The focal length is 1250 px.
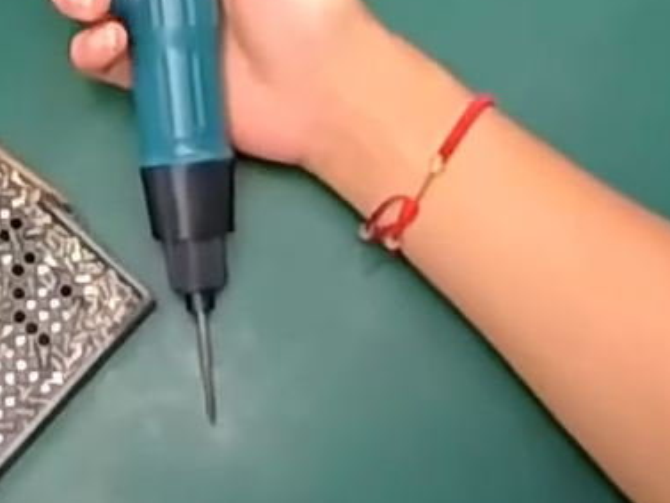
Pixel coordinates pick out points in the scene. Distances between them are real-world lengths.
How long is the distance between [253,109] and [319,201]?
44mm

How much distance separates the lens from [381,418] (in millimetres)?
465

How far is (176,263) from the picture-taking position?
44.2 cm

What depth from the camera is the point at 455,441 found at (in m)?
0.463

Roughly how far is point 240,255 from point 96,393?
2.91 inches

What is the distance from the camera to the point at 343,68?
0.429 m

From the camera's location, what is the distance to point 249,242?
0.465 metres

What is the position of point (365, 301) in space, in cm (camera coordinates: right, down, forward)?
(1.1, 1.8, 46.6)

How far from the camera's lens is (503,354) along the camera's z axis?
1.507ft

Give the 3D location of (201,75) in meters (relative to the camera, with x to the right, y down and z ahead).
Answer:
(-0.046, -0.061, 0.433)

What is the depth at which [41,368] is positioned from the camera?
1.439ft

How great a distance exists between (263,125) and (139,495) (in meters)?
0.142

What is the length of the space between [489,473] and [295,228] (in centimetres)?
11.2

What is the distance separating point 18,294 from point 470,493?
0.583 ft

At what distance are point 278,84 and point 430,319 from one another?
103mm

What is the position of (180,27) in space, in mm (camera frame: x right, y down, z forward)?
(-53, -77, 427)

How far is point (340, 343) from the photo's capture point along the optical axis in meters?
0.466

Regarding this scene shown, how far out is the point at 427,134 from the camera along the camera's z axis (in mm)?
433
